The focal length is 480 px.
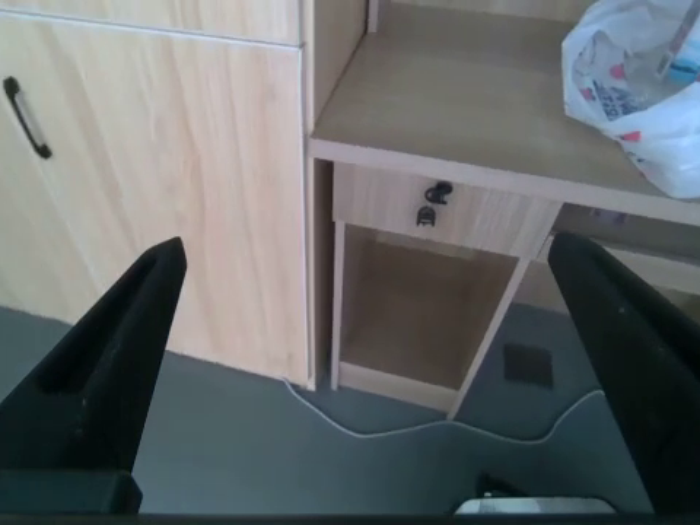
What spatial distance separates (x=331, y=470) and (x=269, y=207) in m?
0.59

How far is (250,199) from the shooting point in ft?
2.23

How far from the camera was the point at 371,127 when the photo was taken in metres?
0.62

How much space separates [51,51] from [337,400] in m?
0.83

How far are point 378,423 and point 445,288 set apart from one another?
34.4 cm

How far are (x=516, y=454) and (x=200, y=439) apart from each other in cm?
66.6

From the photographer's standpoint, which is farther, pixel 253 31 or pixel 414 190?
pixel 414 190

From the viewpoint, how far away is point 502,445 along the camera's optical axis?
1035 millimetres

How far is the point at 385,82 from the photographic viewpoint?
0.69m

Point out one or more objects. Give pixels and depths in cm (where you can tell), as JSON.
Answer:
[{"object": "bag", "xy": [671, 88]}, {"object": "open cubby", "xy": [422, 321], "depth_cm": 108.3}]

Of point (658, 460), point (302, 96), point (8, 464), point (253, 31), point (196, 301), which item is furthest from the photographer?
point (196, 301)

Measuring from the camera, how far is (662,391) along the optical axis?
0.09 metres

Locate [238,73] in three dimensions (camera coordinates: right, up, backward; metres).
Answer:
(-0.129, 0.216, -0.550)

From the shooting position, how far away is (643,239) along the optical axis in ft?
2.14

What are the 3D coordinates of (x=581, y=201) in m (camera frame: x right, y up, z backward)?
(0.268, 0.070, -0.583)

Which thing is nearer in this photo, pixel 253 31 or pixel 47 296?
pixel 253 31

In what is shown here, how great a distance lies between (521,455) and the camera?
1.02 meters

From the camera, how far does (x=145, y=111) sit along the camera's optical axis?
0.61 metres
